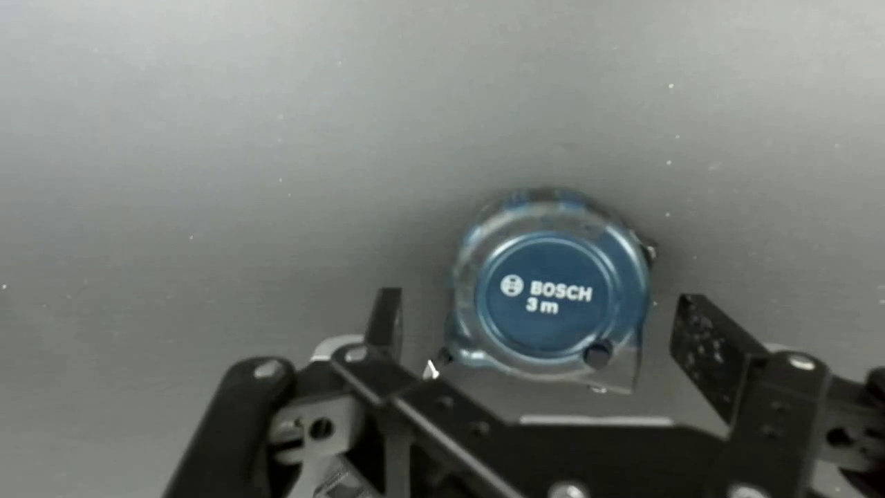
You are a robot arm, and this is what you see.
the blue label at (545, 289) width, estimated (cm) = 4
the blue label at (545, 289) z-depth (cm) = 15
